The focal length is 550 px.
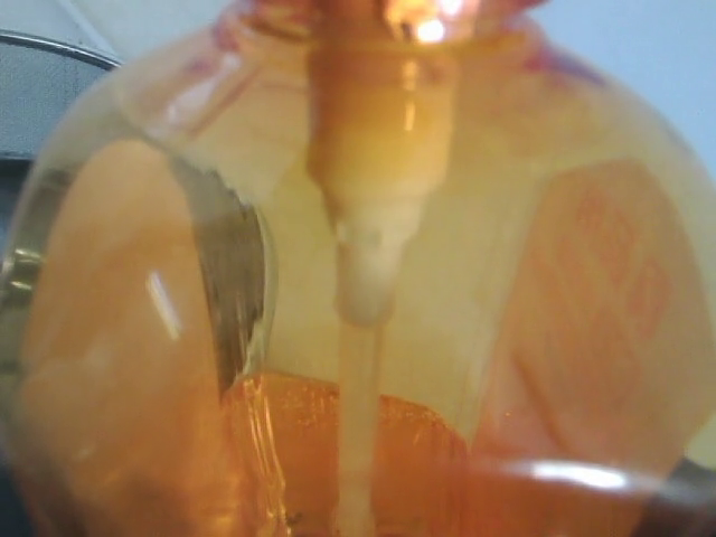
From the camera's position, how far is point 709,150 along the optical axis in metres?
0.360

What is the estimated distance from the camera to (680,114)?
365 millimetres

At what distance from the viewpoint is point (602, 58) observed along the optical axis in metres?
0.389

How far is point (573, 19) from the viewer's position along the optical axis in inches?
15.52

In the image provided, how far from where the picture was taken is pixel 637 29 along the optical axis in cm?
36.6

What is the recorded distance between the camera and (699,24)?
338mm

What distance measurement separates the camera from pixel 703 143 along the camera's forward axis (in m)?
0.362

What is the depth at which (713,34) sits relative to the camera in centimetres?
33.5
